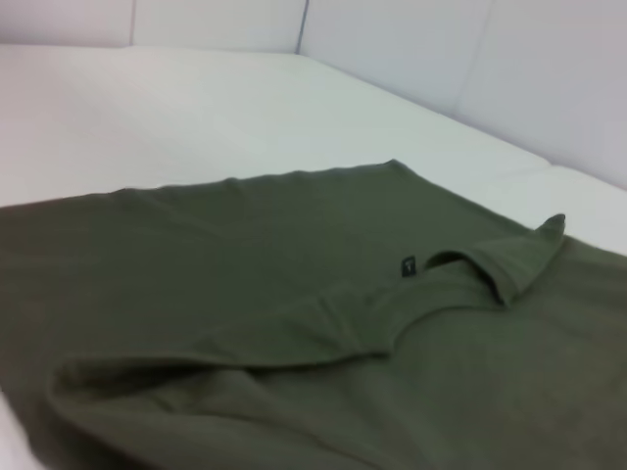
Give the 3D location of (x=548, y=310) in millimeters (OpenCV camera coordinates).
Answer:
(188, 57, 469)

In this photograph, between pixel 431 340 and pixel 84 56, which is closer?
pixel 431 340

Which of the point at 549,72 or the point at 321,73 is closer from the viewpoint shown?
the point at 549,72

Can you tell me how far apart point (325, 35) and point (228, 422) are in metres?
1.024

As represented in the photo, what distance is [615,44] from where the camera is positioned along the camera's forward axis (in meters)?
0.824

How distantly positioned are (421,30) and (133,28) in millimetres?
481

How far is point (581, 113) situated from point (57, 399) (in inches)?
32.40

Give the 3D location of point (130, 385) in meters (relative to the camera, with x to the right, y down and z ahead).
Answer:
(-0.090, 0.075, 0.307)

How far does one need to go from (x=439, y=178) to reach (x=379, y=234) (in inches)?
8.49

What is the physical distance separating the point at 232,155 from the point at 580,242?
1.203 feet

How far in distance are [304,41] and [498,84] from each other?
0.442m

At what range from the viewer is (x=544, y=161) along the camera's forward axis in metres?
0.896

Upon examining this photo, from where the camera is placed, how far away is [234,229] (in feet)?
1.605

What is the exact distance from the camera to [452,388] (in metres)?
0.356

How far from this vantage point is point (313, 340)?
372 millimetres

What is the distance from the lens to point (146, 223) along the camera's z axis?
467 millimetres

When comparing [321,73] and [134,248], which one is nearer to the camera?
[134,248]

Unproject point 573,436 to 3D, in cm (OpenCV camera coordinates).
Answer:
(15.2, 11.3, 34.3)

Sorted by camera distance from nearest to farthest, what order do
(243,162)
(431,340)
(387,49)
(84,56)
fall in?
1. (431,340)
2. (243,162)
3. (84,56)
4. (387,49)

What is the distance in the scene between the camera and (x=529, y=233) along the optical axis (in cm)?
60.0

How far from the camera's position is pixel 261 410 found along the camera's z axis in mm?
305

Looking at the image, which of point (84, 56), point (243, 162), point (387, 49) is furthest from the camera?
point (387, 49)

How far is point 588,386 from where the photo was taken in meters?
0.388
